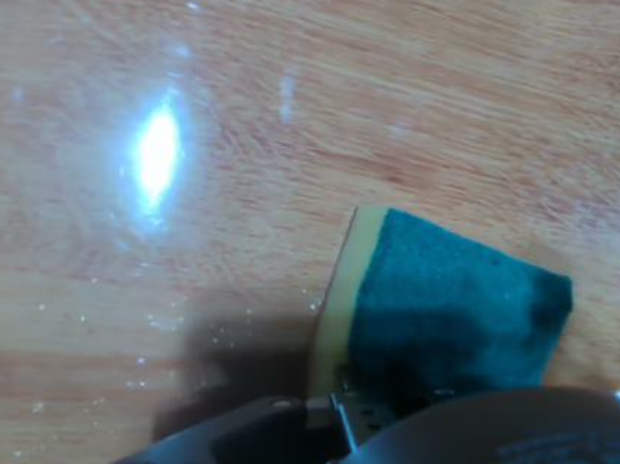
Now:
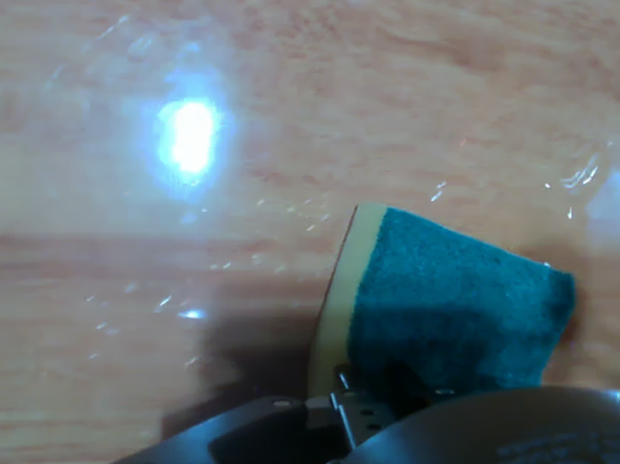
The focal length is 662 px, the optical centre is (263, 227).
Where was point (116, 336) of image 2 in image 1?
[27, 457]
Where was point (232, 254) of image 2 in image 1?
[154, 371]
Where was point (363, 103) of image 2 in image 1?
[295, 217]
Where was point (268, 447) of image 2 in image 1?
on the gripper
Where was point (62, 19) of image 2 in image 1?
out of view
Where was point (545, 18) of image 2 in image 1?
[482, 135]
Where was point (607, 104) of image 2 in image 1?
[542, 224]
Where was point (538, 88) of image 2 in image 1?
[472, 206]
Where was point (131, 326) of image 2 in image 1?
[43, 446]
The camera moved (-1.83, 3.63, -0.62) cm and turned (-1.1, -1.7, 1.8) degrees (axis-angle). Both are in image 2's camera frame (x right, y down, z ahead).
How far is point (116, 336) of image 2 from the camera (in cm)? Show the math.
In image 1: (27, 457)
Lens distortion: small
Corrected for the turn = (27, 457) rotated by (1.1, 1.7, -1.8) degrees = (57, 448)
Parallax in y = 448 − 336 = 112 px
Pixels from centre = 448 − 227 = 221 px
Depth = (focal length × move down − pixels from centre × move ahead) ÷ parallax = (662 × 3.63 − 221 × (-0.62)) ÷ 112 = (2403.06 − (-137.02)) ÷ 112 = 2540.08 ÷ 112 = 22.7 cm
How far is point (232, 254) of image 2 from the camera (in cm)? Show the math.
In image 1: (154, 371)
Lens distortion: small
Corrected for the turn = (154, 371) rotated by (1.1, 1.7, -1.8) degrees = (179, 360)
Parallax in y = 360 − 254 = 106 px
Pixels from centre = 360 − 227 = 133 px
Depth = (focal length × move down − pixels from centre × move ahead) ÷ parallax = (662 × 3.63 − 133 × (-0.62)) ÷ 106 = (2403.06 − (-82.46)) ÷ 106 = 2485.52 ÷ 106 = 23.4 cm
